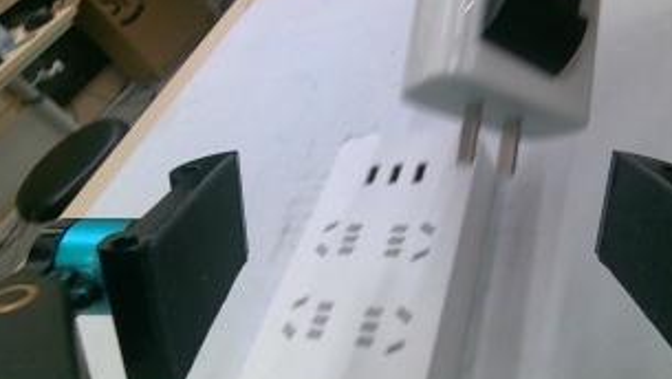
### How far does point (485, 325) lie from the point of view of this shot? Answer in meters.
0.205 meters.

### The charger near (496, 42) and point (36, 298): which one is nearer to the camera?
Point (36, 298).

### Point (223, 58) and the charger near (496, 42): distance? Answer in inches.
16.6 inches.

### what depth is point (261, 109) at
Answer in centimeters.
42.1 centimeters.

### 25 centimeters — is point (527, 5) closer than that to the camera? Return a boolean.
True

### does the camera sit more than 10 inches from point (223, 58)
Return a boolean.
True

